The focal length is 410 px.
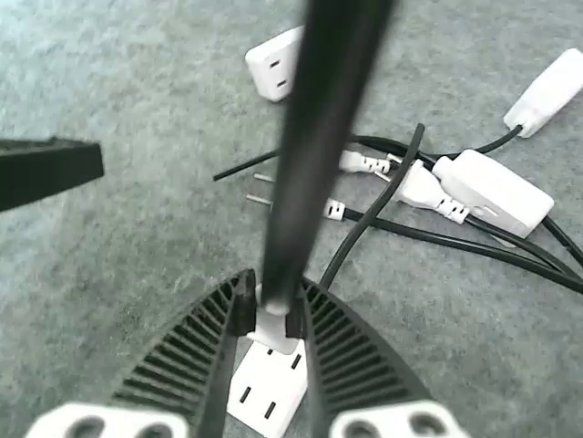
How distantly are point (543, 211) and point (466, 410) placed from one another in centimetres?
9.6

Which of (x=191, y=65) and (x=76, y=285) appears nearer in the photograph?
(x=76, y=285)

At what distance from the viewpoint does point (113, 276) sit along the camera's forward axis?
8.36 inches

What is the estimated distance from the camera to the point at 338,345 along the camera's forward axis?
3.90 inches

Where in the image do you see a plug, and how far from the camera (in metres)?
(420, 186), 0.210 metres

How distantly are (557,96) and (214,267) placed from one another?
0.662 ft

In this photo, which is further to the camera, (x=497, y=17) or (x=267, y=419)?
(x=497, y=17)

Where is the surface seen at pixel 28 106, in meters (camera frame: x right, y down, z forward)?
(-0.168, -0.070, 0.270)

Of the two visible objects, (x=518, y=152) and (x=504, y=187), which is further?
(x=518, y=152)

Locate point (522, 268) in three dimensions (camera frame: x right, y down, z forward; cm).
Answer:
(11.7, 2.7, 20.8)

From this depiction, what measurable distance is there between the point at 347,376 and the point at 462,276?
140 mm

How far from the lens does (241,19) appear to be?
287 millimetres

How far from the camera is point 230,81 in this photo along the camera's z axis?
0.862 feet

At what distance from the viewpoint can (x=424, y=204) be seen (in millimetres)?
212

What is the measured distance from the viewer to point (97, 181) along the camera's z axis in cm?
23.9

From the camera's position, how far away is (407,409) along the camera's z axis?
7.6 cm

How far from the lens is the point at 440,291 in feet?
0.676

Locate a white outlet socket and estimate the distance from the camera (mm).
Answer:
(269, 387), 179 mm

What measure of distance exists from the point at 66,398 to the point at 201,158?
5.39 inches
